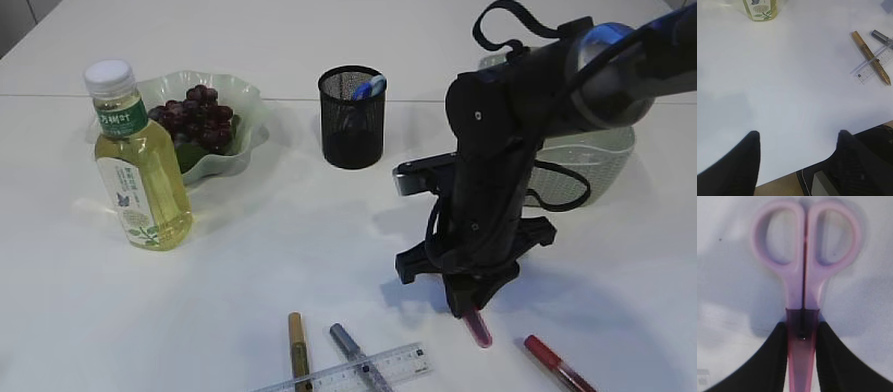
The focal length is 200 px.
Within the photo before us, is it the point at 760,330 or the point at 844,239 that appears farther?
the point at 760,330

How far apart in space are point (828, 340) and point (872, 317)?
0.035 m

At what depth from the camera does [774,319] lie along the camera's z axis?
11.7 cm

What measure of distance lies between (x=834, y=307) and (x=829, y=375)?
0.130ft

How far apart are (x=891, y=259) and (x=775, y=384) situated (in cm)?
8.0

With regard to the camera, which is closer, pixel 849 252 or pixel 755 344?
pixel 849 252

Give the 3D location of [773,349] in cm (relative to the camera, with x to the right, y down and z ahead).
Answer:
(-0.9, 2.4, 8.8)

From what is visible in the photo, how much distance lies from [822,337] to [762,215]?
0.212 feet

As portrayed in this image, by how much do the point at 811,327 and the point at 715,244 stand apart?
0.215ft

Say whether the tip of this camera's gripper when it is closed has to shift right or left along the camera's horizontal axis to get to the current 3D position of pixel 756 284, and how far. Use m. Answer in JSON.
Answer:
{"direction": "left", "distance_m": 0.024}

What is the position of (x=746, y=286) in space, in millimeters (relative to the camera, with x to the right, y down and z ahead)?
(-26, -4, 109)

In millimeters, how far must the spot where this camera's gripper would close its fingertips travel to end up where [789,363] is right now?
23

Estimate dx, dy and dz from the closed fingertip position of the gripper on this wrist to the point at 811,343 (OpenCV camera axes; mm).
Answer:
(6, 8, -7)

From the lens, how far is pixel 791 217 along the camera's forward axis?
0.305 ft

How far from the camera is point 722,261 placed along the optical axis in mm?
103

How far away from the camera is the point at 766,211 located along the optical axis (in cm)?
9.0

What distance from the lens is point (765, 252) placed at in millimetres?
99

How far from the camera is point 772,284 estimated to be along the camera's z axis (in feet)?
0.354

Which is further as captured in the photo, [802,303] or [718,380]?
[718,380]

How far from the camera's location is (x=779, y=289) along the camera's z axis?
0.109 m

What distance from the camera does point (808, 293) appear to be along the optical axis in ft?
0.344

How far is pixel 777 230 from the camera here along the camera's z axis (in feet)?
0.315

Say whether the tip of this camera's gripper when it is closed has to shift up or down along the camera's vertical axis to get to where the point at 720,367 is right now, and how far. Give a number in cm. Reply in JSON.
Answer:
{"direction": "down", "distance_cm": 2.6}

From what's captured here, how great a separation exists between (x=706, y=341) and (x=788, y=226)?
0.083 meters

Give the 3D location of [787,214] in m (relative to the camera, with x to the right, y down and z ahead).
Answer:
(-0.004, -0.037, 0.093)
